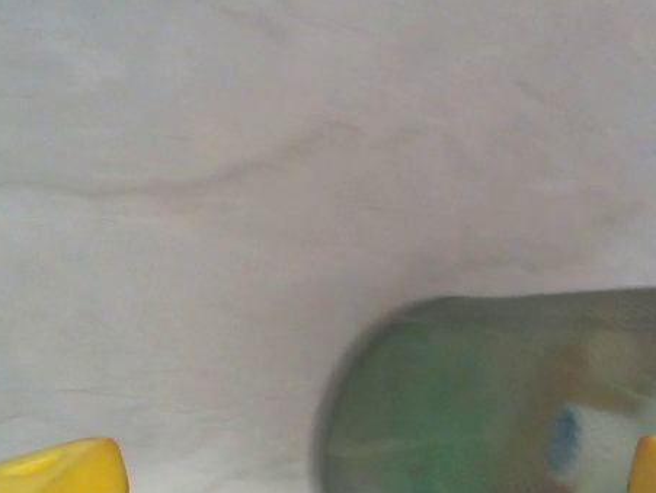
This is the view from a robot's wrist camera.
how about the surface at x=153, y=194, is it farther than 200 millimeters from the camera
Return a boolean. true
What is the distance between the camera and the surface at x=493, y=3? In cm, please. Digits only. 46.8
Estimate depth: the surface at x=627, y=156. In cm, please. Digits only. 54.0
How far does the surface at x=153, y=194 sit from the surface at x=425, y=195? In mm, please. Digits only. 194
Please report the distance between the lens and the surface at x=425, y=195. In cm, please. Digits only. 42.4
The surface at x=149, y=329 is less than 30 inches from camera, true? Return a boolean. true
